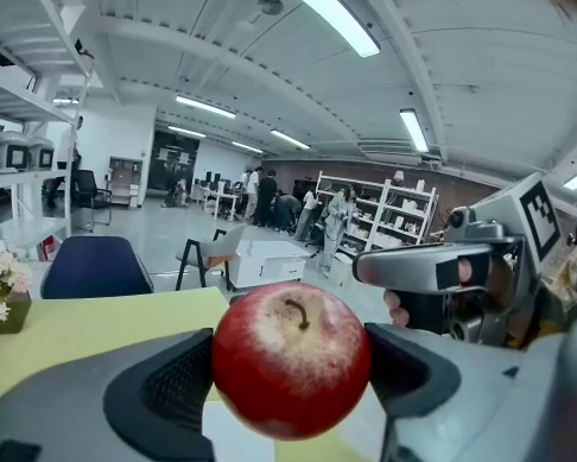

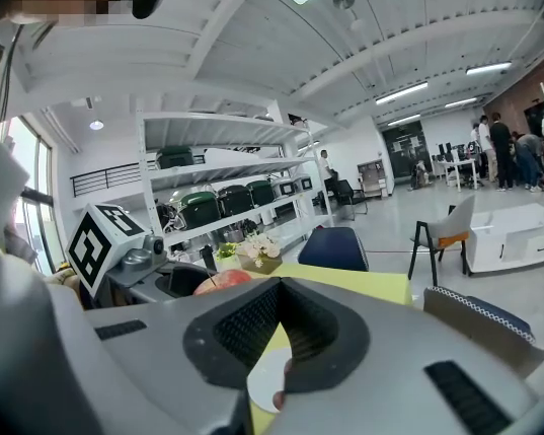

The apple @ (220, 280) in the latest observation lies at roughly 15 centimetres from the camera.
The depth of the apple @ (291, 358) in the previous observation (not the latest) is 5 centimetres.
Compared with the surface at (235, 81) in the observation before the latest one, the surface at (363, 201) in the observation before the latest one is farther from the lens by 134 centimetres.
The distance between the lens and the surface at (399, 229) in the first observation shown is 339 centimetres.
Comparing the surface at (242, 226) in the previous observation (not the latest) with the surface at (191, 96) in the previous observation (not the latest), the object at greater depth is the surface at (191, 96) in the previous observation (not the latest).
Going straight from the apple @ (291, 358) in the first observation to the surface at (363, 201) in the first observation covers 431 centimetres.
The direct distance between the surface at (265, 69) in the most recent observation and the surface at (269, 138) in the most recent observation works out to 112 centimetres.
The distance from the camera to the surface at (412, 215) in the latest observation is 236 centimetres.
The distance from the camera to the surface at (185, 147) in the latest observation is 110 centimetres.
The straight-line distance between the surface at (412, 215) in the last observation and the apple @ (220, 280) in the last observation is 361 centimetres.
